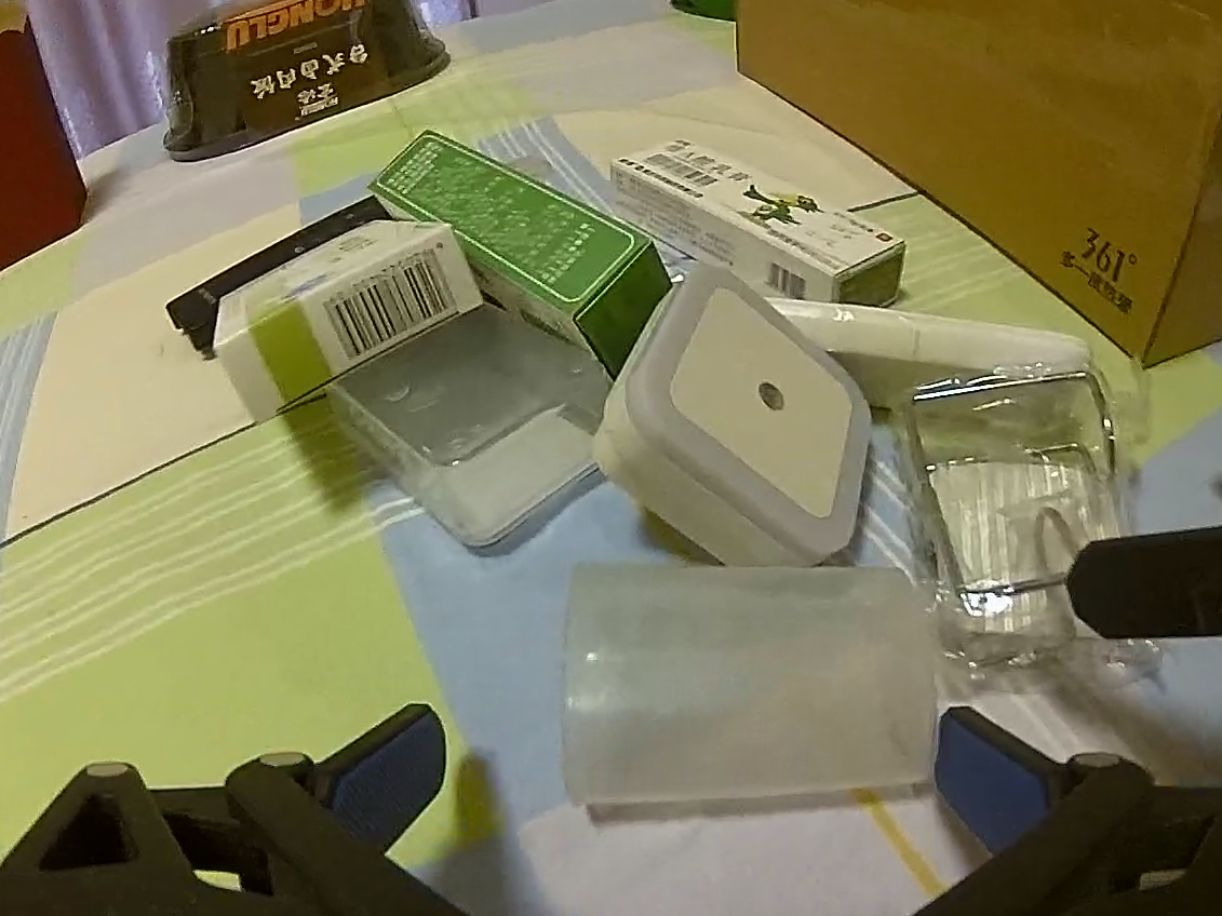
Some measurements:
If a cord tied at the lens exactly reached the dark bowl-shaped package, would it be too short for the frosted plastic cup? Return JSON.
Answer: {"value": "no"}
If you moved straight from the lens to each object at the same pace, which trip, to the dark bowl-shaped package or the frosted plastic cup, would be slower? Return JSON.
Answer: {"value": "the dark bowl-shaped package"}
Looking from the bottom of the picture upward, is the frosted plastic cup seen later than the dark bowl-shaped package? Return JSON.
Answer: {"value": "no"}
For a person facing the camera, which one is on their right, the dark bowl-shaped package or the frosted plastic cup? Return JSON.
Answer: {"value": "the dark bowl-shaped package"}
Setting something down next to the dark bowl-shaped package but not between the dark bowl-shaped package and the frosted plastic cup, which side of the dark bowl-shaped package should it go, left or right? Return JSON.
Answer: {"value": "left"}
